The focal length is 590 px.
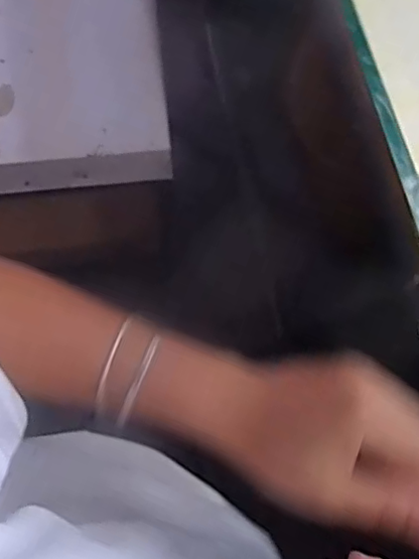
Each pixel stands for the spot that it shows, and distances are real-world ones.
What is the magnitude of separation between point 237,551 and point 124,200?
2.496 ft

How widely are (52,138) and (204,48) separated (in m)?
0.512

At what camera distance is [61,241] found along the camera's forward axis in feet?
3.451

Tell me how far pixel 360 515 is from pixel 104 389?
13.7 cm

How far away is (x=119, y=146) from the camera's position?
0.738 metres

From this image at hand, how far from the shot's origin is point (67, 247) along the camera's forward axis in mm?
1060

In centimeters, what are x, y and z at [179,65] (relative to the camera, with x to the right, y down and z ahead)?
(-6.4, -45.5, 120.1)

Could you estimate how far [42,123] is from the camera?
75.0 centimetres

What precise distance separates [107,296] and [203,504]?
0.689 meters

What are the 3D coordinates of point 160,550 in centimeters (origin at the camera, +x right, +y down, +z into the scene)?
(-2.6, 13.3, 31.8)

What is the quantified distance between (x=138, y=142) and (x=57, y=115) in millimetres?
117

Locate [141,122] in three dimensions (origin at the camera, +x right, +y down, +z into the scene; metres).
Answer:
(-0.089, -0.206, 0.745)

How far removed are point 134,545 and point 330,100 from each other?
38.4 centimetres

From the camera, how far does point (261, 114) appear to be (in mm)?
979

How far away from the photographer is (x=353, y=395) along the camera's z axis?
0.927 feet

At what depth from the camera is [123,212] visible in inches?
42.66

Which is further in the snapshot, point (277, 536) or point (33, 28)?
point (33, 28)

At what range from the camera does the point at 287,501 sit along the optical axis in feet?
0.941

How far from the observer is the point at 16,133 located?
74.3 cm
